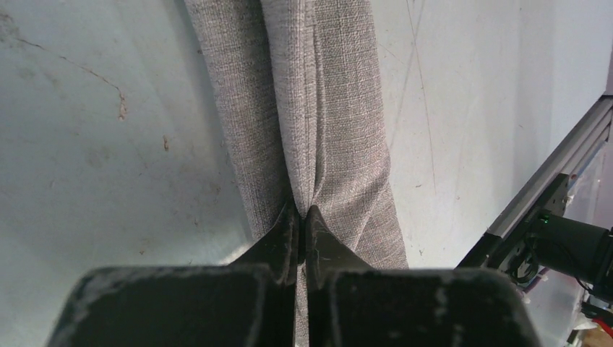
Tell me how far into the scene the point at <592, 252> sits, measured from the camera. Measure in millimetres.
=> That's 321 millimetres.
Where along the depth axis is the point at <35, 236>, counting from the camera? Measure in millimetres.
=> Roughly 97 millimetres from the viewpoint.
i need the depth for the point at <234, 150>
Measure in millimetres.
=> It's roughly 123 millimetres from the lens.
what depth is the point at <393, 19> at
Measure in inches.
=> It's 6.7 inches away.
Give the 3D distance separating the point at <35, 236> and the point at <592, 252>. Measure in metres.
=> That's roughly 0.447 metres.
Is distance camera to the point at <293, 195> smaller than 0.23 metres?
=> Yep.
